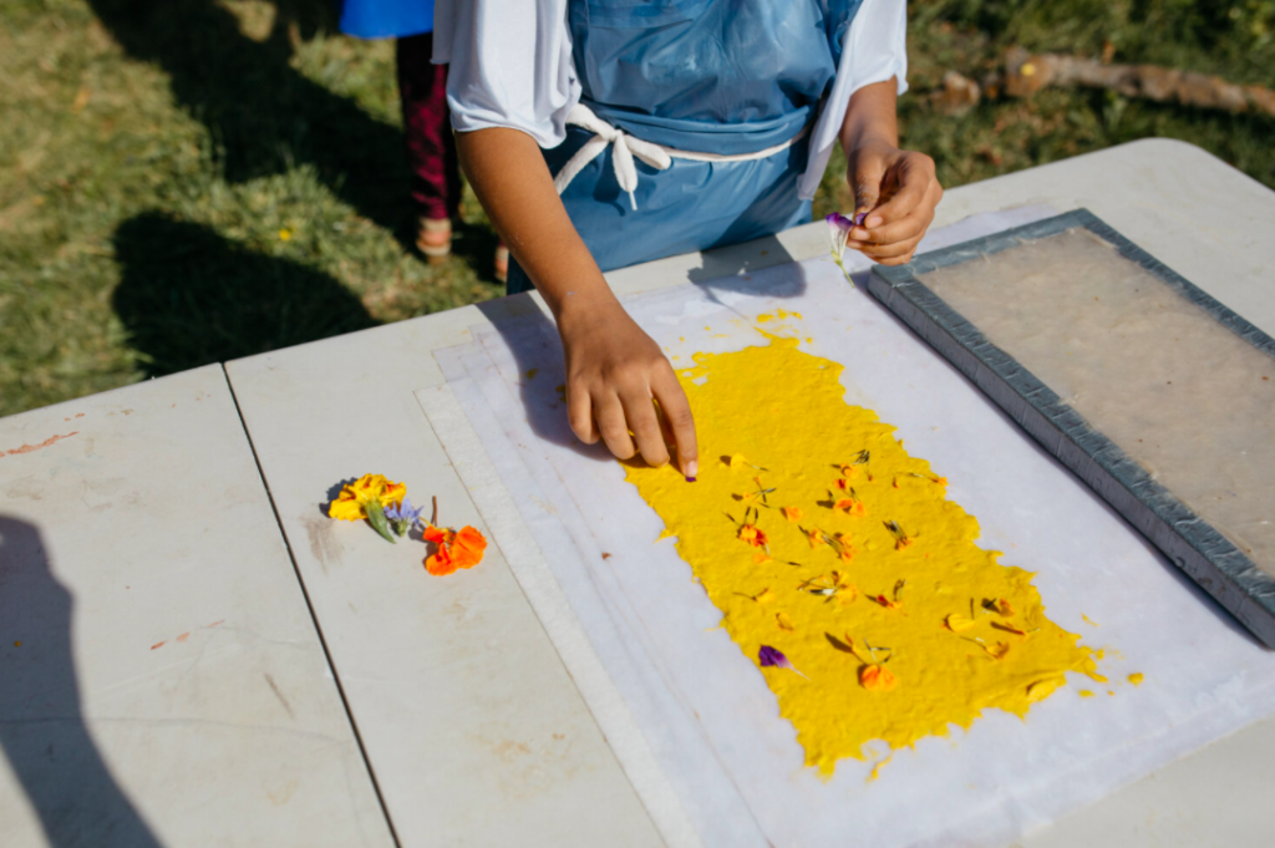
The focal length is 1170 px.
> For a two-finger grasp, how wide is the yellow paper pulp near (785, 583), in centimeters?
Around 20.5 centimeters across.
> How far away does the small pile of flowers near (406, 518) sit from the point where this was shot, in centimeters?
It's about 93.5 centimeters away.
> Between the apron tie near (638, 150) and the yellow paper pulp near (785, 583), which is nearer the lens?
Should be the yellow paper pulp.
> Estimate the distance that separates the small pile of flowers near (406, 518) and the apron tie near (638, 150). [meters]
Best guess: 0.492 meters.
